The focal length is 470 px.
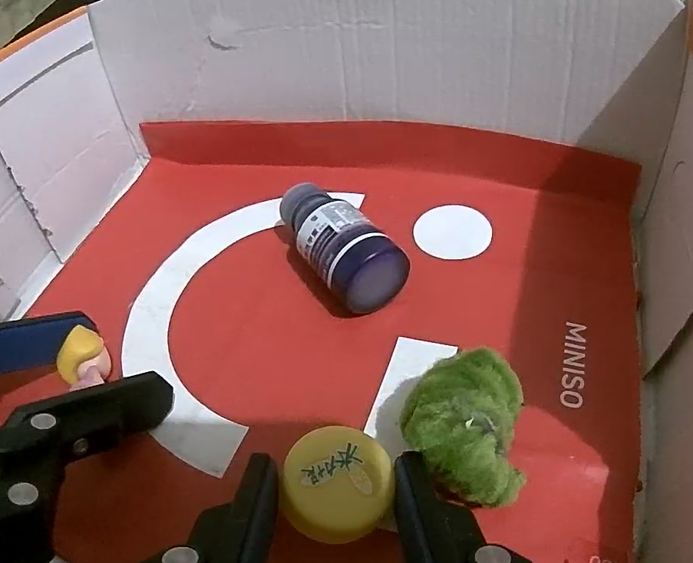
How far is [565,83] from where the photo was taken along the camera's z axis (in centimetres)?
16.0

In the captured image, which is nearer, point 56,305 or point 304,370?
point 304,370

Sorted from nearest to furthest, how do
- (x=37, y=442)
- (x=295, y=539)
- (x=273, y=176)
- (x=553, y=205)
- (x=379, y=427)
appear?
(x=37, y=442) < (x=295, y=539) < (x=379, y=427) < (x=553, y=205) < (x=273, y=176)

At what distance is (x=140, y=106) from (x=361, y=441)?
0.22 m

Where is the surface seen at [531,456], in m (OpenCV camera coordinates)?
(0.053, 0.048, 0.121)

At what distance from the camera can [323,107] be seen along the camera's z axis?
210 millimetres

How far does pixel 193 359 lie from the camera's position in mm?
161

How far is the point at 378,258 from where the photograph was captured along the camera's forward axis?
15.4 cm

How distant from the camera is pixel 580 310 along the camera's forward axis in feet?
0.51

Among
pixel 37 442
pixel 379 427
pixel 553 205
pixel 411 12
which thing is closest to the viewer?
pixel 37 442

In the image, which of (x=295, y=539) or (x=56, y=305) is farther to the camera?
(x=56, y=305)

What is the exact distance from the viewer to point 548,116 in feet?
0.57

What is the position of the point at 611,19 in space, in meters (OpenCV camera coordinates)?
(0.096, -0.100, 0.134)

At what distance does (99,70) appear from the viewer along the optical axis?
0.711 feet

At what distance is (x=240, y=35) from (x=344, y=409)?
0.17 m

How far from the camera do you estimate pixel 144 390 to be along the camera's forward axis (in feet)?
0.43

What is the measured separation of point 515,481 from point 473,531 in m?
0.03

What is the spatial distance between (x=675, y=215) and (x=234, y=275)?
0.17m

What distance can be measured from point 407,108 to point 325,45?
0.04 m

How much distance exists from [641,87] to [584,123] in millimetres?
30

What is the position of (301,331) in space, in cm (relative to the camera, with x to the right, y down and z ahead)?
(-1.6, 1.8, 16.5)

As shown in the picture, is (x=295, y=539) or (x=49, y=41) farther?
(x=49, y=41)

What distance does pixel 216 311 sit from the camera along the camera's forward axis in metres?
0.18
